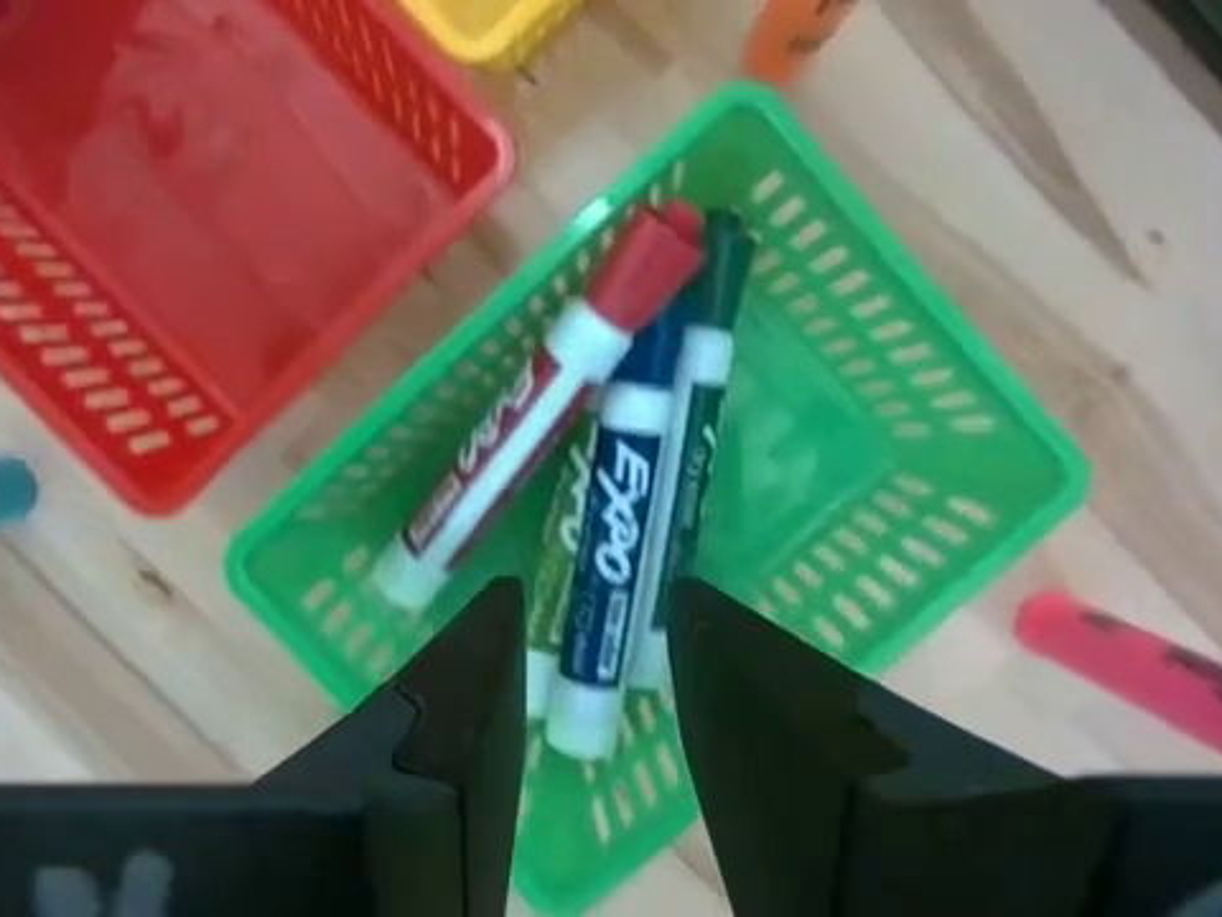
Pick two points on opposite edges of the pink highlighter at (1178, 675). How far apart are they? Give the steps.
Real span ≈ 1.6 cm
Edge pixels: (1159, 719), (1190, 649)
Apparent span = √((1190 − 1159)² + (719 − 649)²) = 77 px
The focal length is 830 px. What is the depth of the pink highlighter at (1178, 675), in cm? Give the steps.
Distance = focal length × real span / apparent span = 830 × 1.6 / 77 = 17.2 cm
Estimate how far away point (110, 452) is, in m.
0.178
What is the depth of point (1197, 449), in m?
0.222
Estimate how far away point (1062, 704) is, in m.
0.231
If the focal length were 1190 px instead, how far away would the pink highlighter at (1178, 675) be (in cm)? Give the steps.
Distance = focal length × real span / apparent span = 1190 × 1.6 / 77 = 24.7 cm
